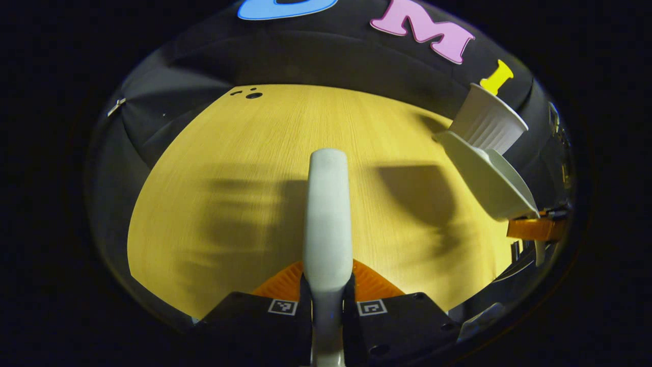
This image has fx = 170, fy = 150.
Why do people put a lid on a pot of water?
A lid traps heat so the water boils faster.
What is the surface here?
A light wooden tabletop
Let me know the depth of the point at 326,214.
The image puts the point at 326,214 at a depth of 11.6cm.
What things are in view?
A pale handle-like object in the gripper, a ribbed white cup-shaped object, a pale scoop-like object, colourful letters and some small dark items.
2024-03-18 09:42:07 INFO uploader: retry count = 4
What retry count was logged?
The logged retry count was 4.
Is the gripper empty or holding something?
Holding something
